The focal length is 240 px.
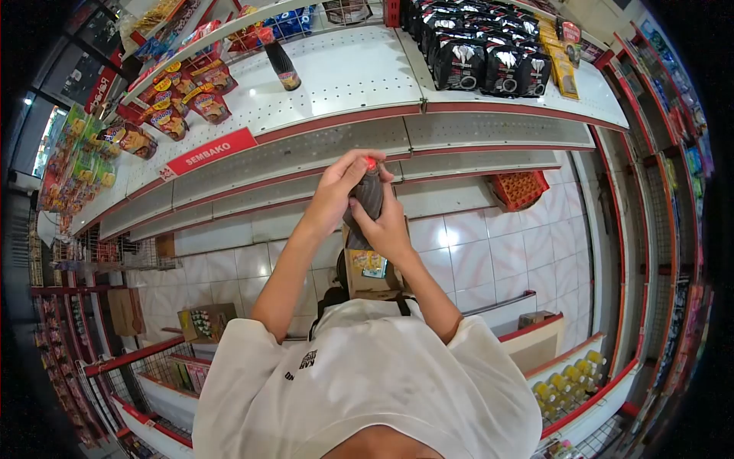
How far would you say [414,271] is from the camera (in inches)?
14.36

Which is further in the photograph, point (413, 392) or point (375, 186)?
point (375, 186)

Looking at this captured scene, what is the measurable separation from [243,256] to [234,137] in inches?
49.80

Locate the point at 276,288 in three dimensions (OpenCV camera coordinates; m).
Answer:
(-0.134, 0.091, 0.349)

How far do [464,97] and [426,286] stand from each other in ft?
1.27

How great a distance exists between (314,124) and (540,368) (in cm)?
107.4

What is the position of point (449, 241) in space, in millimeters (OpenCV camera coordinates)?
(562, 68, 1424)

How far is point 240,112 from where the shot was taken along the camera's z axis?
17.26 inches

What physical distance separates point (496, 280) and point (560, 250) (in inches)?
27.21

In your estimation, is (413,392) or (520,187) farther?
(520,187)

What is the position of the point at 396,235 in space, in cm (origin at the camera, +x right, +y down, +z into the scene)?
(5.3, 0.7, 35.1)

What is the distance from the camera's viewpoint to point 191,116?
1.463 ft

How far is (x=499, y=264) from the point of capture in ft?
4.59

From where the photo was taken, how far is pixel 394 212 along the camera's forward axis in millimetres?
345

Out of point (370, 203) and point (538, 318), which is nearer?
point (370, 203)

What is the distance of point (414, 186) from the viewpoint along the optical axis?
123.0 cm

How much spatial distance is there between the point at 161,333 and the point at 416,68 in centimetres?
281.4

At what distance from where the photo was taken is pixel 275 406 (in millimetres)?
181

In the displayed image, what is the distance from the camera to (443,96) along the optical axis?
15.74 inches

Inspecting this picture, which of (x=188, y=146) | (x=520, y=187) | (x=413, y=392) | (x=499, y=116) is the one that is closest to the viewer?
(x=413, y=392)

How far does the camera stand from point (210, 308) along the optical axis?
4.118 ft

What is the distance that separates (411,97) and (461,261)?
125.8cm

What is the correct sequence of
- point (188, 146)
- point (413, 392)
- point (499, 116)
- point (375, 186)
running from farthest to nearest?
point (499, 116) → point (188, 146) → point (375, 186) → point (413, 392)
